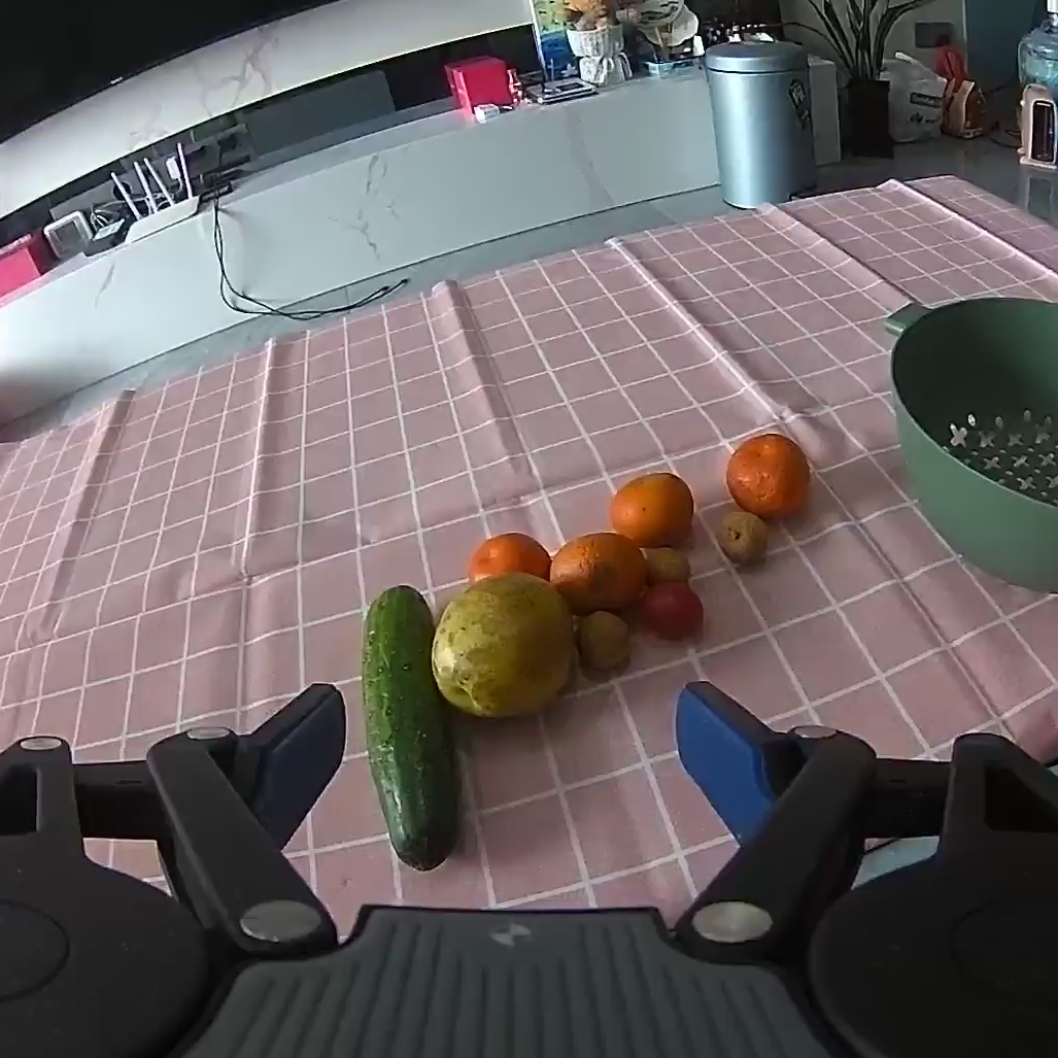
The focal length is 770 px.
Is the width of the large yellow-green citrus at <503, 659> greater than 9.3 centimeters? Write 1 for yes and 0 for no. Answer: 0
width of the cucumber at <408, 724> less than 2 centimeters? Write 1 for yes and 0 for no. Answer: 0
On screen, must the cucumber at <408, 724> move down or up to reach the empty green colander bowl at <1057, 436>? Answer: up
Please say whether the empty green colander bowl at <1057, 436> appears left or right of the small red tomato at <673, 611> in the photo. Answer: right
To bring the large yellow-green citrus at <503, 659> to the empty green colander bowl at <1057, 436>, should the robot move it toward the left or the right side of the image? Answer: right
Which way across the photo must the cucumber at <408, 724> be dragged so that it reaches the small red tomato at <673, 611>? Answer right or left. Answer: right
